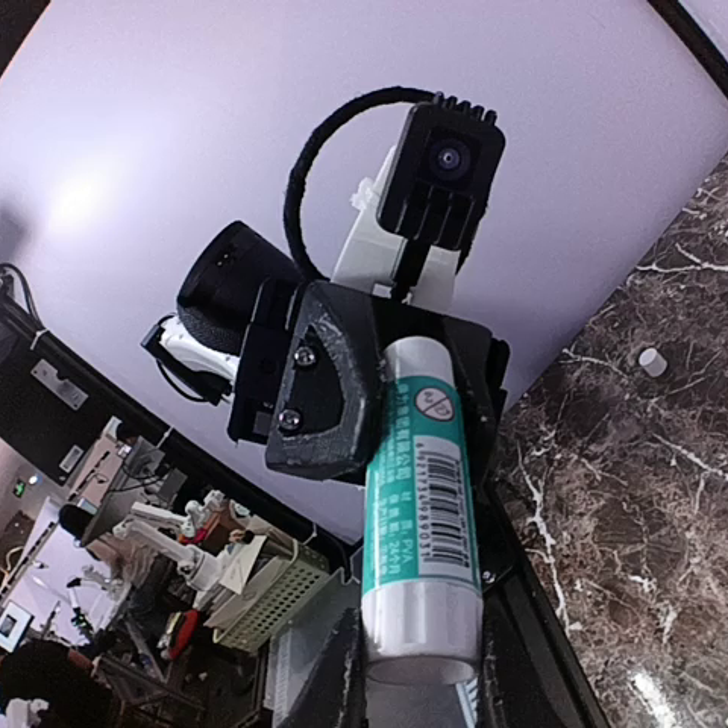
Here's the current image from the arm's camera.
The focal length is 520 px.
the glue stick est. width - 21 millimetres
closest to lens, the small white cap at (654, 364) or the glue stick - the glue stick
